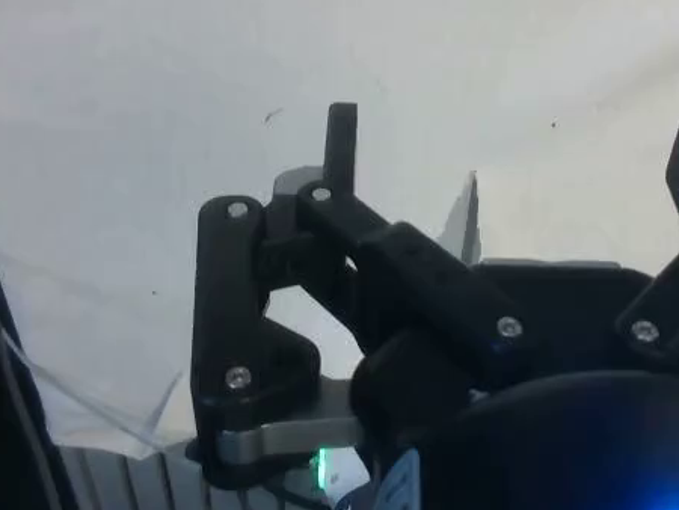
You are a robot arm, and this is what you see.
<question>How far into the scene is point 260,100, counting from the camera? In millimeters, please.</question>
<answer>Maybe 633 millimeters.</answer>
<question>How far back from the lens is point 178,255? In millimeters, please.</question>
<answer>Somewhere near 744 millimeters.</answer>
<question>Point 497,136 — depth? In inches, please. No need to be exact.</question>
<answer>Looks like 25 inches.</answer>
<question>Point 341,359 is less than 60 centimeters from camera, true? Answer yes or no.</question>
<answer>no</answer>
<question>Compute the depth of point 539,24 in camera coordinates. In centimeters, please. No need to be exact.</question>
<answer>Roughly 58 centimeters.</answer>
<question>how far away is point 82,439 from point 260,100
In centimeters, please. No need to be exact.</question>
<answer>The distance is about 42 centimeters.</answer>
